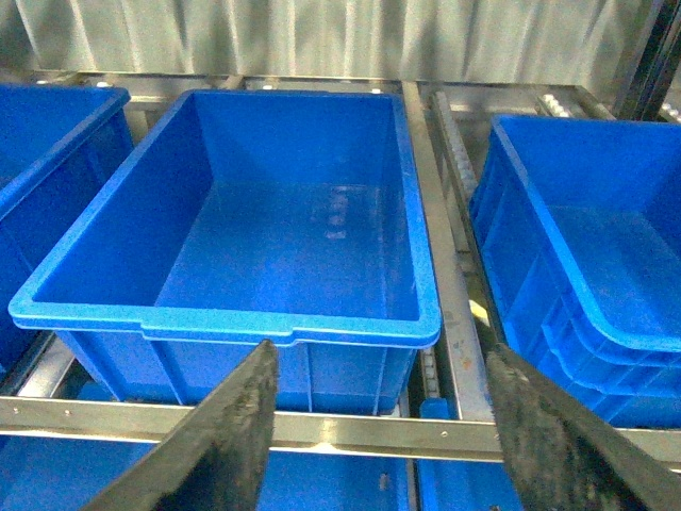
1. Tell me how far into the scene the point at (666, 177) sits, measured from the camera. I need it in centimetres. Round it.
71cm
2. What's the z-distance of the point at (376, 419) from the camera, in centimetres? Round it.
39cm
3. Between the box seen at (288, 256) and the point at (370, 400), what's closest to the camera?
the point at (370, 400)
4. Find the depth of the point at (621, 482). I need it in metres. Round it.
0.06m
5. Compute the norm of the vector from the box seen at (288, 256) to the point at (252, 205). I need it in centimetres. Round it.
14cm
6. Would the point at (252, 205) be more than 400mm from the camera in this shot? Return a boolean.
true
